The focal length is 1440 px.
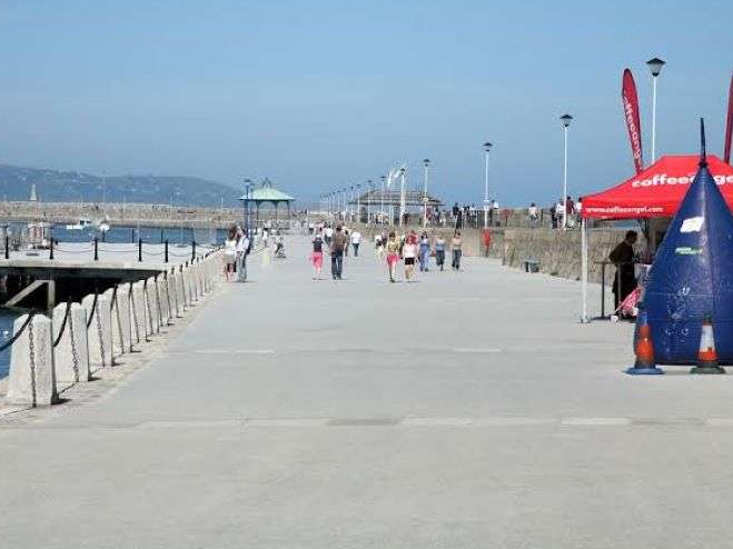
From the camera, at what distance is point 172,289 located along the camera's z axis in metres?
28.5

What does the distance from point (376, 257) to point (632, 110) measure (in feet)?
135

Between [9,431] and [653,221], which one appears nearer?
[9,431]

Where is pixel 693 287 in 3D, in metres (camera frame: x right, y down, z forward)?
(4.04, 0.16, 17.81)

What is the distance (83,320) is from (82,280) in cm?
4264

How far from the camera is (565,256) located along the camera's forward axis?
183 ft

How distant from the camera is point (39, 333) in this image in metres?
14.3

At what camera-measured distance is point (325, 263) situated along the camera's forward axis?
58.4 meters

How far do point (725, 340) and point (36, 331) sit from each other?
847 centimetres

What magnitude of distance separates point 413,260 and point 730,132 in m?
18.3

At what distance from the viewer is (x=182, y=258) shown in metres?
59.8

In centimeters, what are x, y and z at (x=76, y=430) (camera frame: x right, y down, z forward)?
(-249, 134, 1229)

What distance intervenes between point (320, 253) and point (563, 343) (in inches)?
954

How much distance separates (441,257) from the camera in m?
54.0

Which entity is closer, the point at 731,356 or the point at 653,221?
the point at 731,356

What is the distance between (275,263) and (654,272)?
40410 mm

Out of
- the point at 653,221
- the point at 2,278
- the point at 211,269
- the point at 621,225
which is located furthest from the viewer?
the point at 621,225

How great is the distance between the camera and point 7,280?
189 feet

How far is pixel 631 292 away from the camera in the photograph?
26.8 metres

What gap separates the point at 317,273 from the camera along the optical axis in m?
46.1

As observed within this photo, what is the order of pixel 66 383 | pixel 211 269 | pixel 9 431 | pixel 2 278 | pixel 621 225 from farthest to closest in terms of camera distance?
1. pixel 621 225
2. pixel 2 278
3. pixel 211 269
4. pixel 66 383
5. pixel 9 431

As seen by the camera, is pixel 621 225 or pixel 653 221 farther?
pixel 621 225

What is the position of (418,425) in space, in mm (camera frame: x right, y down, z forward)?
(454, 1309, 12483)
